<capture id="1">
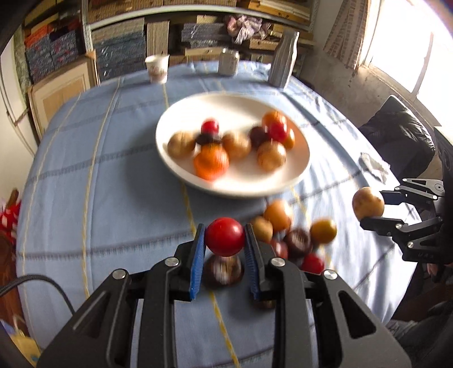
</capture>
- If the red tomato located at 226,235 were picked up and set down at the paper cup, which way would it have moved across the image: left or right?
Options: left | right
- left
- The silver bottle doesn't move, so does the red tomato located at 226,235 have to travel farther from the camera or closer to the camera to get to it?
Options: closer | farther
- farther
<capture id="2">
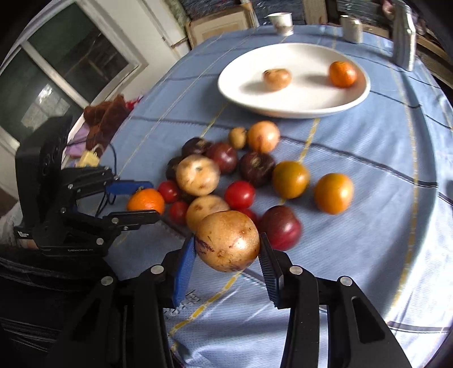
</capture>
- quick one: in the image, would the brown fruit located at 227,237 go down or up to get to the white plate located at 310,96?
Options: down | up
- up
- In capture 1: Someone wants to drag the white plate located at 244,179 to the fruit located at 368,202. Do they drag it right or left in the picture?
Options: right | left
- right
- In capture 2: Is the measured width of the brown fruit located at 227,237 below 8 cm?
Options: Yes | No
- Yes
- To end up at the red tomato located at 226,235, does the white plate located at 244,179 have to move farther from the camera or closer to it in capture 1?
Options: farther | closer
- closer
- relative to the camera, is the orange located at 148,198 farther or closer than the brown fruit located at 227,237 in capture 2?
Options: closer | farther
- farther
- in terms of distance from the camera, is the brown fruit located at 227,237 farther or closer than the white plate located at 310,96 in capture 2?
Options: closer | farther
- closer
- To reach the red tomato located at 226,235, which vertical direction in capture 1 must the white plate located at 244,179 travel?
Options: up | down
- down
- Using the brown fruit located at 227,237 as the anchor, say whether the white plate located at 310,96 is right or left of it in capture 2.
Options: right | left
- right
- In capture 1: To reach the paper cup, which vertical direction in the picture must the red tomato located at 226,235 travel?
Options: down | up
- up
